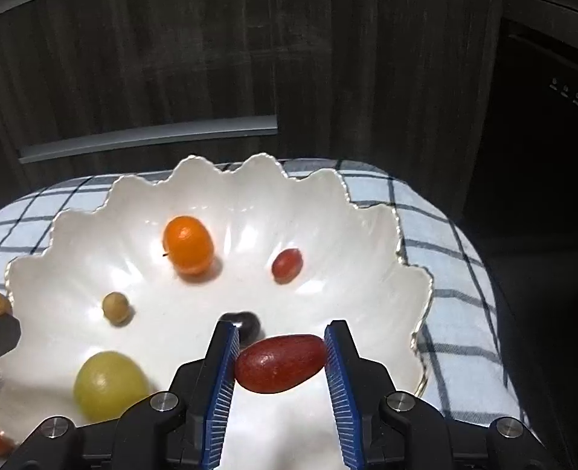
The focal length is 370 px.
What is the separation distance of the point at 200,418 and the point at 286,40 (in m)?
0.620

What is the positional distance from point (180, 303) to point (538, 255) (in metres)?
0.544

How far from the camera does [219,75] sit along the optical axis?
1.986 ft

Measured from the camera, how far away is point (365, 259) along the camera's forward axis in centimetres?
24.8

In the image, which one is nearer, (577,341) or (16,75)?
(577,341)

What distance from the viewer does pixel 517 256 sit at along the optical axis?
0.575 m

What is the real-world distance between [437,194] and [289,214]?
0.603m

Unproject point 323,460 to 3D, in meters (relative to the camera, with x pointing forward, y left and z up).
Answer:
(0.158, -0.017, -0.110)

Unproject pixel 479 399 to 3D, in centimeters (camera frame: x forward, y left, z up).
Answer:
(19.8, -12.1, -10.4)

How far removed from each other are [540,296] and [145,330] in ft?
1.900

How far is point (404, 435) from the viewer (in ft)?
0.215

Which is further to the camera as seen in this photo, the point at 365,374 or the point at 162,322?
the point at 162,322

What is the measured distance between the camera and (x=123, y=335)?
0.825 ft

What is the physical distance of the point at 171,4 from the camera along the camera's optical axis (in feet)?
1.676

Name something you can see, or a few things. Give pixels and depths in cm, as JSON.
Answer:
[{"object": "green fruit", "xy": [111, 385], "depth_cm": 17.4}, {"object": "oblong red fruit", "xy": [279, 362], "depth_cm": 10.5}, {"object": "small red fruit", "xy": [287, 264], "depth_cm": 28.1}, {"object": "small tan fruit", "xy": [115, 308], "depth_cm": 25.0}, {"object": "white scalloped bowl", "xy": [354, 238], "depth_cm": 26.0}]

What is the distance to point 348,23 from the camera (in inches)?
21.63

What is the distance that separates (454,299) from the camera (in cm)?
26.4
